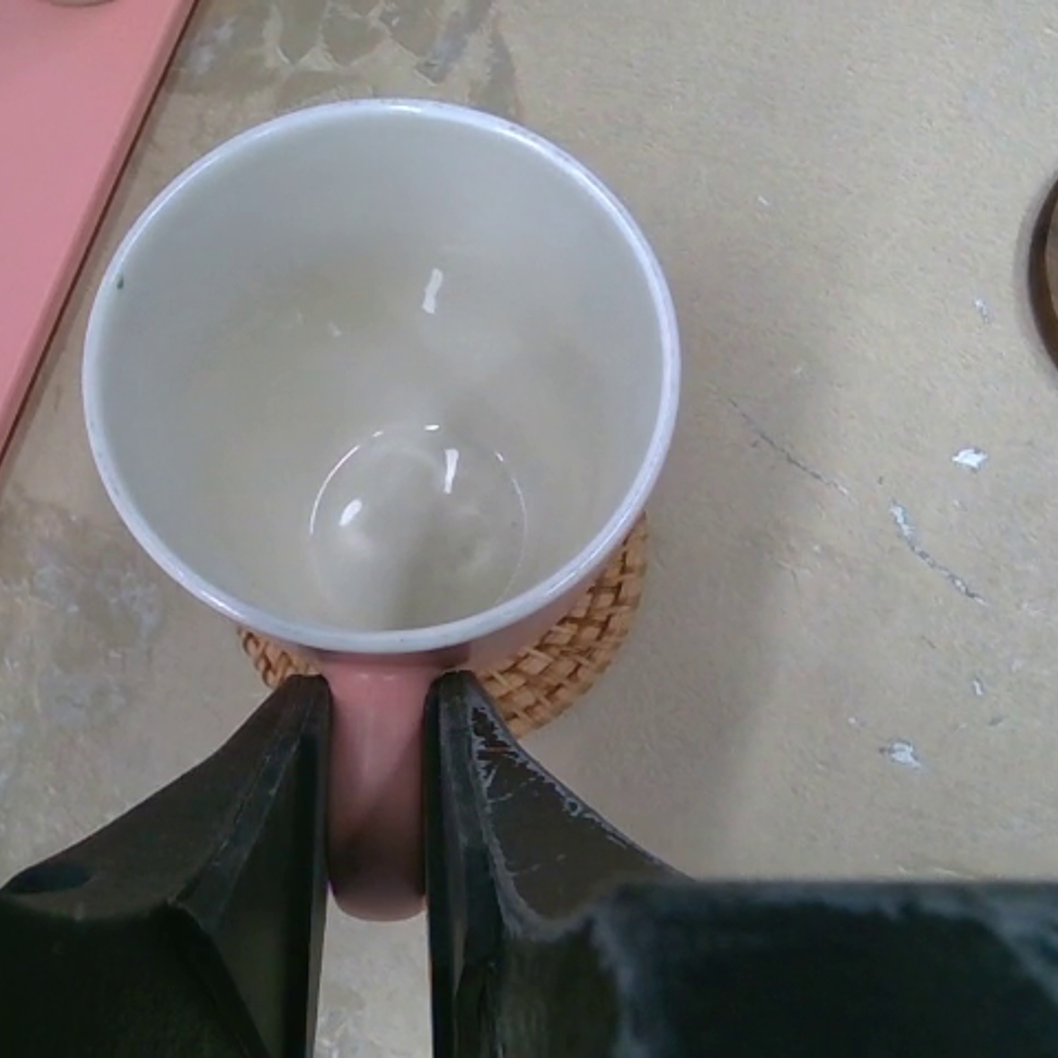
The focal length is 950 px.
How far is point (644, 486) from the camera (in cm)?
11.9
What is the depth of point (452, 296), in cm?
16.1
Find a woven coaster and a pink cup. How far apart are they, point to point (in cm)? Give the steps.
Woven coaster: at (541, 682), depth ≈ 22.5 cm
Pink cup: at (384, 340), depth ≈ 17.0 cm
Difference in the image plane ≈ 7.8 cm
Depth difference = 22.5 − 17.0 = 5.5 cm
Straight-line distance = √(difference in the image plane² + depth difference²) = √(7.8² + 5.5²) = 9.5 cm
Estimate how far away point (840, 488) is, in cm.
22.5
